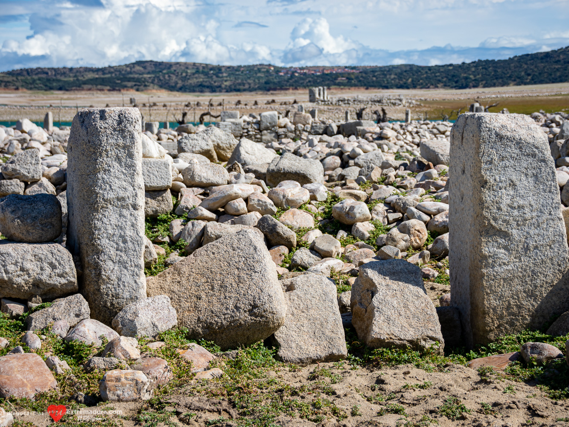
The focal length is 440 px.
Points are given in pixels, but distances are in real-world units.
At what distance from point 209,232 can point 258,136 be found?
10.6 m

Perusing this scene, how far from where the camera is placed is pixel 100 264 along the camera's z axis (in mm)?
4777

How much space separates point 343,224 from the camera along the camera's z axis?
8164 millimetres

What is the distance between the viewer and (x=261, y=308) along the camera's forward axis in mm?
4514

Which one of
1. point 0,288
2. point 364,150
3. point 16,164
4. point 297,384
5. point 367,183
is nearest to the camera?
point 297,384

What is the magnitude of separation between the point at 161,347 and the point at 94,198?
1.69 m

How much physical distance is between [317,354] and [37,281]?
119 inches

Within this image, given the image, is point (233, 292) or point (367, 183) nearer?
point (233, 292)

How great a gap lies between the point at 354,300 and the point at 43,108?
148ft

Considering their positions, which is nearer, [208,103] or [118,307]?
[118,307]

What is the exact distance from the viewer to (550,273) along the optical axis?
4.65 metres

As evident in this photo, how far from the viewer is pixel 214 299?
15.5 ft

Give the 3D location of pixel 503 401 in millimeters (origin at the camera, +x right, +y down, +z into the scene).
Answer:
(1722, 1478, 3444)

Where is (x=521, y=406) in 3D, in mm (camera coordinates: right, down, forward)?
(1817, 1475, 3349)

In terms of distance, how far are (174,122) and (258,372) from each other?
28.6 meters

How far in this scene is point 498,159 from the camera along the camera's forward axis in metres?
4.41

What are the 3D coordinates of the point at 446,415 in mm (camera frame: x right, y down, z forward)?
(1231, 1533, 3337)

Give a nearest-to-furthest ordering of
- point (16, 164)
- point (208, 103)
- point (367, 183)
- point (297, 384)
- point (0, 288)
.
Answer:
point (297, 384) < point (0, 288) < point (16, 164) < point (367, 183) < point (208, 103)

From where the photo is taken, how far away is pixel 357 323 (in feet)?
16.2

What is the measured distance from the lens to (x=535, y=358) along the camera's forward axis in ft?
12.9

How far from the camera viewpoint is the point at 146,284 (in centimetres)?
502

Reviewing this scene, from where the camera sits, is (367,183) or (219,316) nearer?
(219,316)

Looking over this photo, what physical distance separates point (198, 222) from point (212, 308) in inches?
113
